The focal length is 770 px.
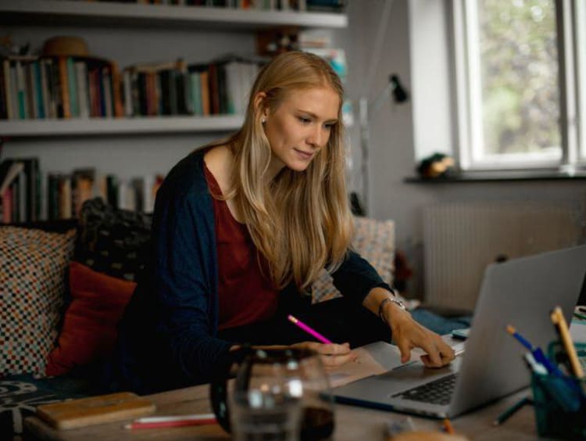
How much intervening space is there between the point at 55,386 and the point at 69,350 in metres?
0.14

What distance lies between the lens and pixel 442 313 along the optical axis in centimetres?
318

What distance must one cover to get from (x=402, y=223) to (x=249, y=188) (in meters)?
2.78

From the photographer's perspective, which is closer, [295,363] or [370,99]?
[295,363]

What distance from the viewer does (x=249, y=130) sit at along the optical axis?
1749mm

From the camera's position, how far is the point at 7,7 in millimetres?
3068

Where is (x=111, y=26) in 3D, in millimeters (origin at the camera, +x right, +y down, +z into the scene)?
(-844, -898, 3584)

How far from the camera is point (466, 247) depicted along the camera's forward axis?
13.0 feet

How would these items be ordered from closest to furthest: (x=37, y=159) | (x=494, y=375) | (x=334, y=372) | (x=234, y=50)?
(x=494, y=375)
(x=334, y=372)
(x=37, y=159)
(x=234, y=50)

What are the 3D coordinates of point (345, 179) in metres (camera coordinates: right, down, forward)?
(0.13, -0.10, 1.87)

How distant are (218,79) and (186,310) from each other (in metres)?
2.30

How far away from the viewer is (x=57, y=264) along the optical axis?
86.4 inches

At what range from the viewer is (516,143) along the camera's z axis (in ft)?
13.1

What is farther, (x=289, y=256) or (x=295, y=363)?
(x=289, y=256)

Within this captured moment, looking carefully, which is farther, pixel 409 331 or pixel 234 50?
pixel 234 50

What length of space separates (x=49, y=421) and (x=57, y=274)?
1.23 m

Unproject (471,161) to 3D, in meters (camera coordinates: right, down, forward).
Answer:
(0.98, -0.32, 4.25)

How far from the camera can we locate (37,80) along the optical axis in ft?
10.4

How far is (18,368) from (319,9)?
243cm

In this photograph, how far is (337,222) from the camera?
1.83 metres

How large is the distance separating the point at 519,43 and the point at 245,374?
11.5ft

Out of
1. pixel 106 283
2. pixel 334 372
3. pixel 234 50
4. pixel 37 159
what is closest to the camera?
pixel 334 372

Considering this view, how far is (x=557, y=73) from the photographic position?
3.66 metres
